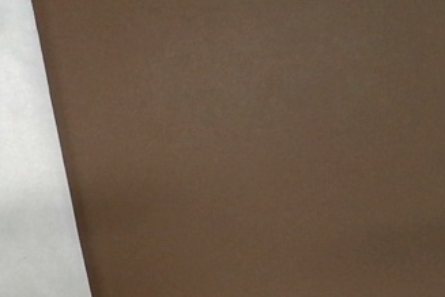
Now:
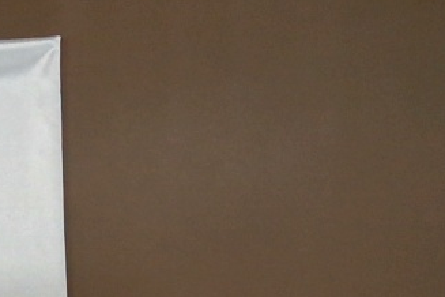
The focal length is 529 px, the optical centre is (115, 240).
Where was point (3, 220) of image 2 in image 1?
out of view
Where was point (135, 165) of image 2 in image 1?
[185, 107]
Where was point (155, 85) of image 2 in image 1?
out of view
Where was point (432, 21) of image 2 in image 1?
out of view
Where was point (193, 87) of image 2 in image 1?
out of view
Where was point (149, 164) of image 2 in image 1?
[209, 100]
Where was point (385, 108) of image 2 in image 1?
out of view
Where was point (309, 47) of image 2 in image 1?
out of view
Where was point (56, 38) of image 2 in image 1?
out of view
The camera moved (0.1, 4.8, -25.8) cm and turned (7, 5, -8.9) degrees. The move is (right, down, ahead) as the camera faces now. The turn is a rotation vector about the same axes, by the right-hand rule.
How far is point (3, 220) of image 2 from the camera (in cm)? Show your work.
Match in image 1: out of view, so can't triangulate
Depth by eye: about 60.6 cm
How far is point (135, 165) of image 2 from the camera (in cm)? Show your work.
Match in image 1: (185, 107)
Lens distortion: small
Corrected for the turn = (185, 107) rotated by (-7, -5, 8.9) degrees = (152, 183)
Disparity in y = 183 - 165 = 18 px
Pixels from centre = 183 - 240 = -57 px
Depth = (focal length * move down - pixels from centre * move ahead) / disparity = (529 * 4.8 - (-57) * (-25.8)) / 18 = (2539.2 - 1470.6) / 18 = 1068.6 / 18 = 59.4 cm
